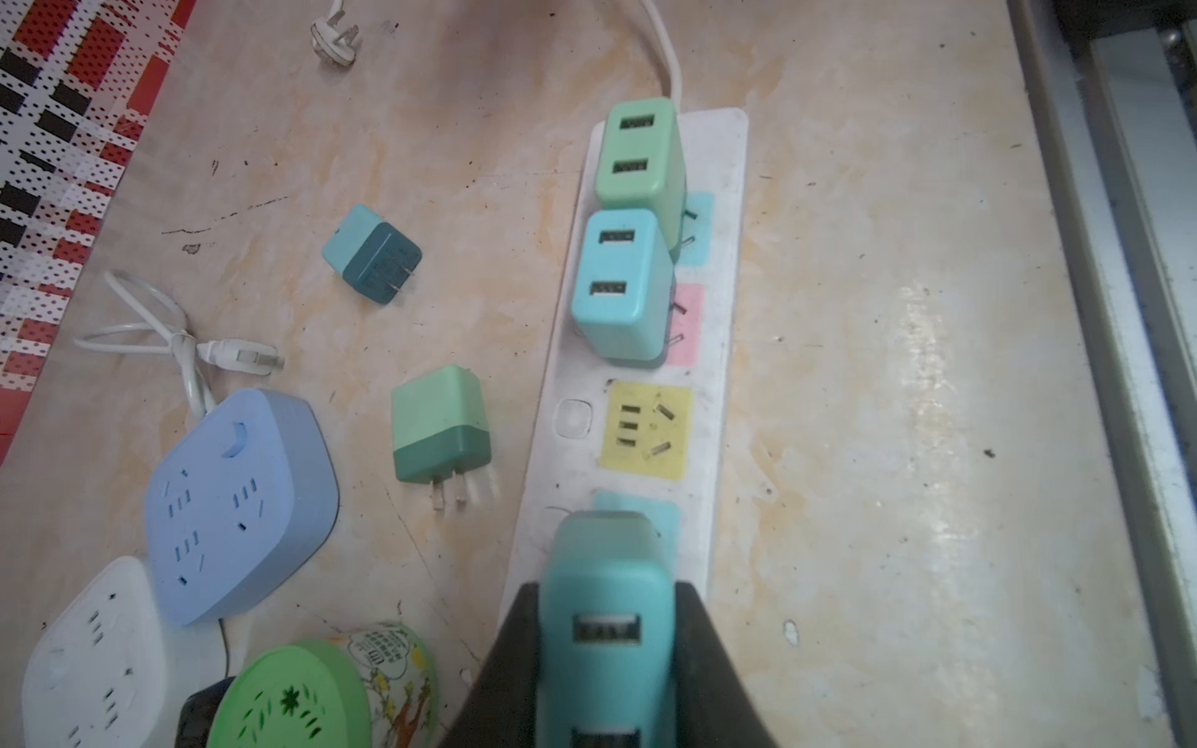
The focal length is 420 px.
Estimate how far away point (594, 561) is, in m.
0.079
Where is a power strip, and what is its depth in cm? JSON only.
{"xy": [667, 403], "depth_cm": 16.8}
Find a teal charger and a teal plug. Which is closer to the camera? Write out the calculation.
Teal charger: at (605, 609), depth ≈ 7.5 cm
Teal plug: at (368, 253), depth ≈ 24.4 cm
Depths: 7.5 < 24.4
Closer to the camera: teal charger
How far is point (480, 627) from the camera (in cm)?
19.5
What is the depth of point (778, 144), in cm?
21.6
